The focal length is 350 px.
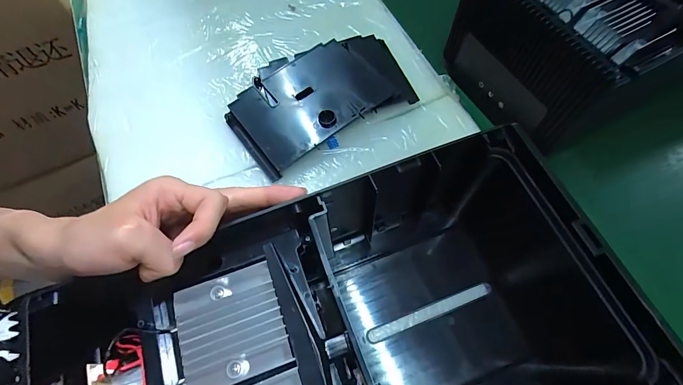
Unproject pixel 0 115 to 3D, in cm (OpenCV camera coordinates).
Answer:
(-61.0, -13.7, 62.9)

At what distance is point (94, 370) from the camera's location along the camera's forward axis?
231 mm

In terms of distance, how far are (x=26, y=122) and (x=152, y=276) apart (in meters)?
0.671

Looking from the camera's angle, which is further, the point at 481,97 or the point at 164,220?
the point at 481,97

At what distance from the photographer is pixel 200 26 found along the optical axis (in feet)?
1.707

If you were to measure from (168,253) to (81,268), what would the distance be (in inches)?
1.91

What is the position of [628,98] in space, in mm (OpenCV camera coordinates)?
(358, -117, 438)

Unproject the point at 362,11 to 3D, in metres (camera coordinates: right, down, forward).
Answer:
(0.030, -0.265, 0.515)

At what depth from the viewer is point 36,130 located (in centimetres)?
67.7

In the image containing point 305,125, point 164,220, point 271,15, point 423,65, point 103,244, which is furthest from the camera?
point 271,15

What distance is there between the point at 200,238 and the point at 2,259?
0.510 feet

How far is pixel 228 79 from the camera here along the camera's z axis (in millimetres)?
461

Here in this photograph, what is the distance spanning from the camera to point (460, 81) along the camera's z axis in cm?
45.5

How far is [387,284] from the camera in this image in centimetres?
37.5

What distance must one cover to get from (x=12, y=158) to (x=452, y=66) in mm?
819

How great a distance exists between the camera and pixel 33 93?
2.068 ft

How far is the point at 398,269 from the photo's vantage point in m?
0.365

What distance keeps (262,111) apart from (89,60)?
27.1cm

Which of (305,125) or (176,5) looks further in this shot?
(176,5)

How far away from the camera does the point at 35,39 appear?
56.0cm

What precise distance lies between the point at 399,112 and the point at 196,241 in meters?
0.299

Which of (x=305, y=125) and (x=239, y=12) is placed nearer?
(x=305, y=125)

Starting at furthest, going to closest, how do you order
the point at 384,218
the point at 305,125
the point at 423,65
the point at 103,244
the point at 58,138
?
the point at 58,138 > the point at 423,65 > the point at 305,125 > the point at 384,218 > the point at 103,244
